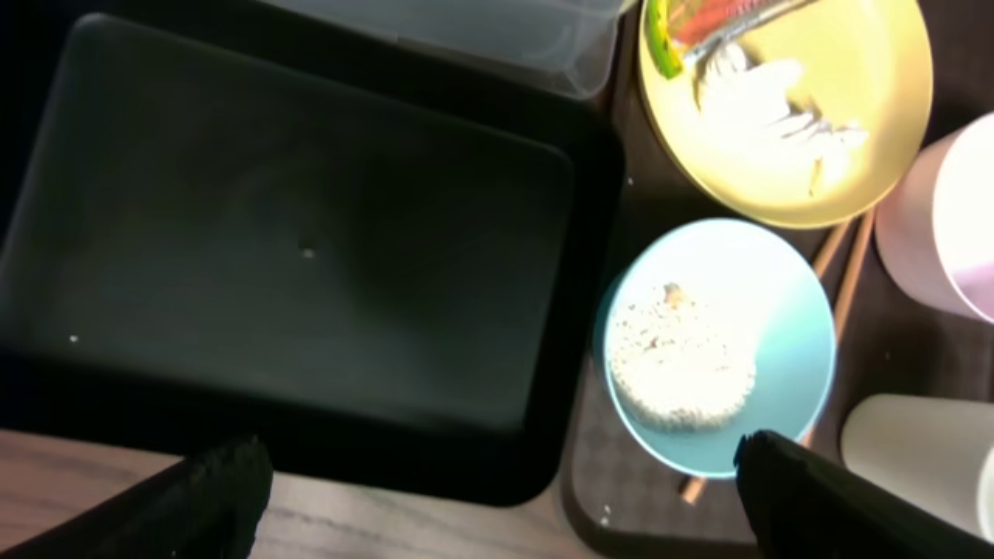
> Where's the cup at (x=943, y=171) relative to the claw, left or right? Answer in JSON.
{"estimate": "right"}
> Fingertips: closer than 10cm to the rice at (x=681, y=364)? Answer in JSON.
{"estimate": false}
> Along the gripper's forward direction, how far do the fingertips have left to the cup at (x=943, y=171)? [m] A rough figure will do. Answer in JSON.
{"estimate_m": 0.19}
